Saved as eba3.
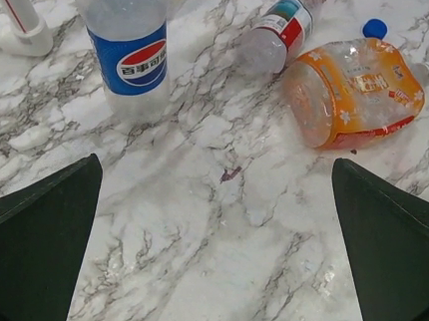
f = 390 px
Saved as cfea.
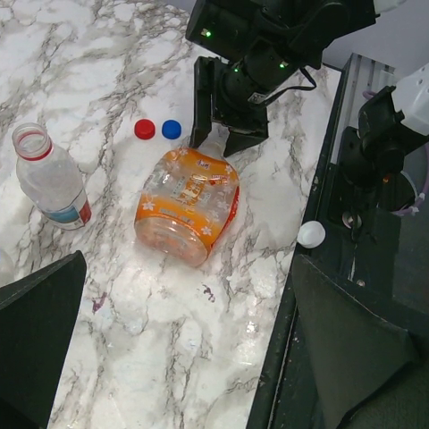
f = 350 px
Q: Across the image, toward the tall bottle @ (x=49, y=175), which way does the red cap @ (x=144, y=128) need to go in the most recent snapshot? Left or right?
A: left
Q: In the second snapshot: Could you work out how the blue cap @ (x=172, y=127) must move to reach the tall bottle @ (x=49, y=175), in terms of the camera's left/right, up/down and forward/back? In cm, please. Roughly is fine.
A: left 10, down 10, back 21
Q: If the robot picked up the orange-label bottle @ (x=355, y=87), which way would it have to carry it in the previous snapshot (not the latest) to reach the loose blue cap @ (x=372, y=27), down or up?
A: up
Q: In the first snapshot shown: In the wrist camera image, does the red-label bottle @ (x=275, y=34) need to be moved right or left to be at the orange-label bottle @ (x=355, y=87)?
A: right
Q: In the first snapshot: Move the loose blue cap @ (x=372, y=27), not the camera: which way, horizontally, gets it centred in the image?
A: left
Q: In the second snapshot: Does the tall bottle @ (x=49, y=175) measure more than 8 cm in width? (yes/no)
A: no
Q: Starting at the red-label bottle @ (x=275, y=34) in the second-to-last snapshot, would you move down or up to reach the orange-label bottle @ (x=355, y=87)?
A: down
